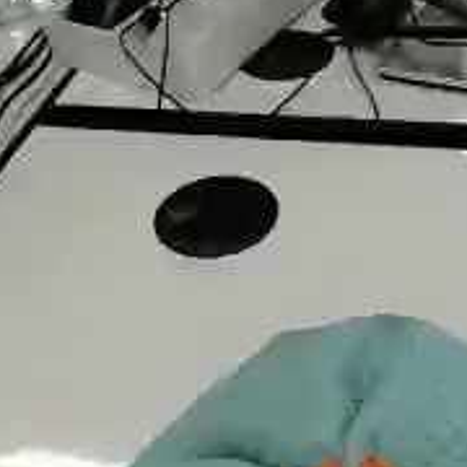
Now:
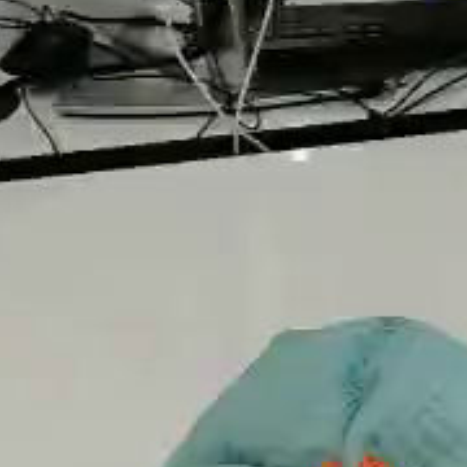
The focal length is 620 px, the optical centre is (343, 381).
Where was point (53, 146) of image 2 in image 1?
[375, 111]
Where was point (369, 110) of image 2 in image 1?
out of view
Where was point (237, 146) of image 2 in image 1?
out of view
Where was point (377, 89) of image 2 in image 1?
out of view
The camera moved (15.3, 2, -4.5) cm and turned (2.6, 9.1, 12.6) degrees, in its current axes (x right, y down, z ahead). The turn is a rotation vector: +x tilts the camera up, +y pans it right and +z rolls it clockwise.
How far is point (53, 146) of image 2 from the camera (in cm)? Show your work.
Match in image 1: (375, 111)
Lens distortion: small
Corrected for the turn = (375, 111) rotated by (-2.6, -9.1, -12.6) degrees = (221, 151)
Disparity in x = 221 - 53 = 168 px
Pixels from centre = 221 - 343 = -122 px
Depth = (focal length * move right - pixels from centre * move ahead) / disparity = (620 * 15.3 - (-122) * (-4.5)) / 168 = (9486 - 549) / 168 = 8937 / 168 = 53.2 cm
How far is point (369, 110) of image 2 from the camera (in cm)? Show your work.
Match in image 1: out of view, so can't triangulate
Estimated depth ~ 54.0 cm
